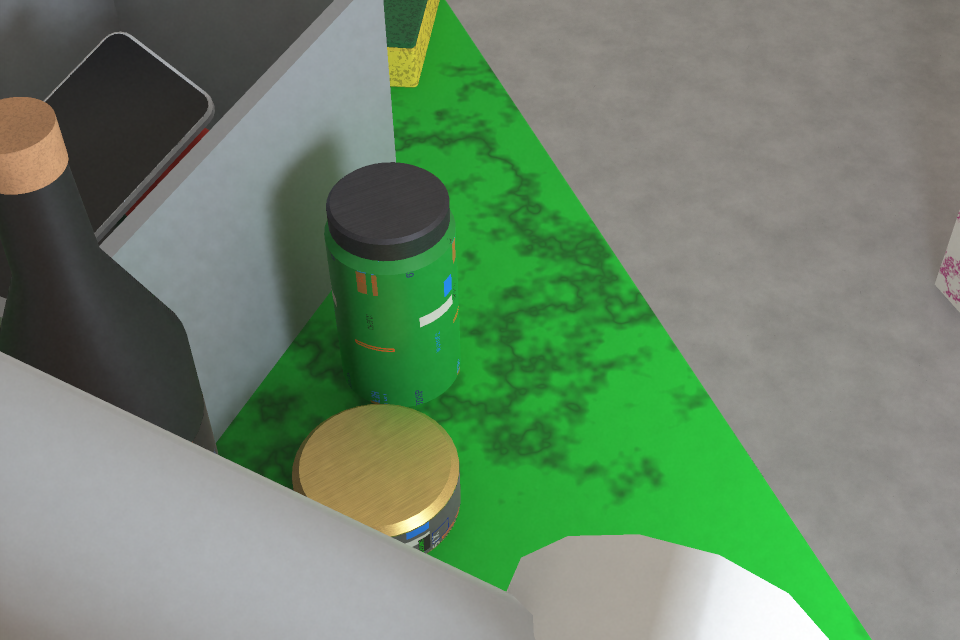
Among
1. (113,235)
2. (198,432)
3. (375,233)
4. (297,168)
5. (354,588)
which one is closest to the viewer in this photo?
(354,588)

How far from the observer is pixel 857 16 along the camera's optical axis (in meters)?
2.567

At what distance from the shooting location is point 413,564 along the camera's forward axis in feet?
0.916

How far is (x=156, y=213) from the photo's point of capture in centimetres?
59.6

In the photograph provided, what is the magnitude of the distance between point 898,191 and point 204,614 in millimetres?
2109

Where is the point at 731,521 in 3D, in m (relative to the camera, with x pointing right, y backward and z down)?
(0.130, -0.678, 0.104)

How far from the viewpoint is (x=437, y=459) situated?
2.180 feet

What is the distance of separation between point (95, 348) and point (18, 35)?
35.4cm

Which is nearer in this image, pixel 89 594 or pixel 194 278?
pixel 89 594

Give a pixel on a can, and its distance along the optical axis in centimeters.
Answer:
(384, 472), 65.9 centimeters

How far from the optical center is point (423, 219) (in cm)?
64.9

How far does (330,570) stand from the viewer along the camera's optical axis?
27.0 cm

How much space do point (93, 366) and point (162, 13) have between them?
40.0 cm

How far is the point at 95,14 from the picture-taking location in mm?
814

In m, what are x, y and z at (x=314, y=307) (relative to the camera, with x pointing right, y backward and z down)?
(-0.099, -0.783, -0.007)

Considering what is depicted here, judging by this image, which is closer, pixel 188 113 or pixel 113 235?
pixel 113 235

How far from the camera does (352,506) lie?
2.118ft

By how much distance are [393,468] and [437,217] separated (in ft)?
0.420
